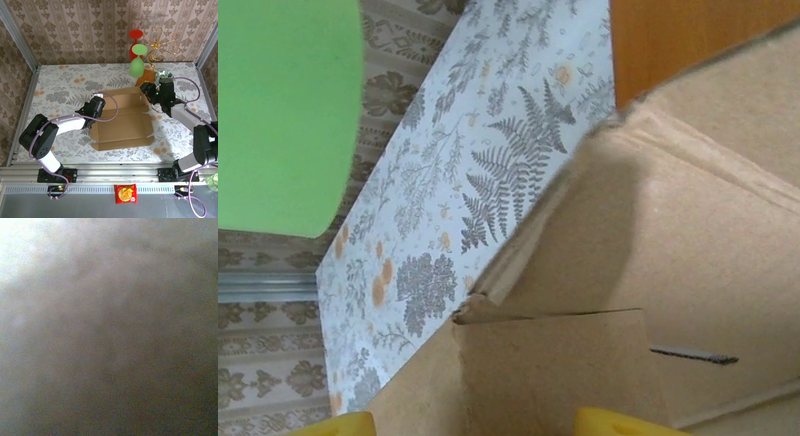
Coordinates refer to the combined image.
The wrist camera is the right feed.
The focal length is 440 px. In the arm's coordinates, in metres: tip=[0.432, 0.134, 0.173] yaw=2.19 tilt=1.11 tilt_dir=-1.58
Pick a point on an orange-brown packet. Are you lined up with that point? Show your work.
Orange-brown packet: pixel (689, 33)
Going straight down, the gripper lands at: (474, 430)
Gap right in the picture ≈ -0.019 m (measured in the arm's xy plane; from this camera angle, the point appears right of the landing spot)
Gap up in the picture ≈ 0.151 m
Picture right, in the arm's axes = (cos(yaw), sin(yaw)) = (cos(2.19), sin(2.19)) = (-0.580, 0.814)
Picture up, in the arm's axes = (-sin(yaw), cos(yaw)) = (-0.814, -0.580)
Move = gap right * picture right + gap up * picture up = -0.019 * (-0.580, 0.814) + 0.151 * (-0.814, -0.580) = (-0.112, -0.103) m
Goal = tip + move = (0.432, 0.134) + (-0.112, -0.103) = (0.320, 0.031) m
Distance to move = sqrt((-0.112)^2 + (-0.103)^2) = 0.152 m
Lined up (within 0.02 m)? 0.152 >= 0.02, so no
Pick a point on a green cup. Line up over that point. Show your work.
Green cup: pixel (232, 111)
Going straight down, the gripper lands at: (474, 430)
Gap right in the picture ≈ -0.028 m
Gap up in the picture ≈ 0.073 m
Picture right, in the arm's axes = (cos(yaw), sin(yaw)) = (cos(2.19), sin(2.19)) = (-0.580, 0.814)
Picture up, in the arm's axes = (-sin(yaw), cos(yaw)) = (-0.814, -0.580)
Move = gap right * picture right + gap up * picture up = -0.028 * (-0.580, 0.814) + 0.073 * (-0.814, -0.580) = (-0.043, -0.065) m
Goal = tip + move = (0.432, 0.134) + (-0.043, -0.065) = (0.389, 0.069) m
Distance to move = sqrt((-0.043)^2 + (-0.065)^2) = 0.078 m
Lined up already (within 0.02 m)? 0.078 >= 0.02, so no
